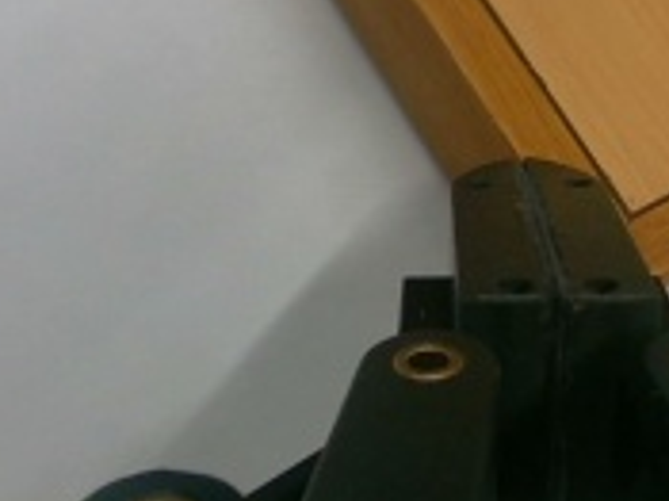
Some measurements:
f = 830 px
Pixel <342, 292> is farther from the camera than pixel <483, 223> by 27 mm.
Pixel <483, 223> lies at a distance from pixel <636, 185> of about 21 mm.
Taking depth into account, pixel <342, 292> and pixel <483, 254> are 34 mm apart.
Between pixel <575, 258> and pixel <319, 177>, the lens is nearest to pixel <575, 258>.
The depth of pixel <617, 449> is 77 mm.
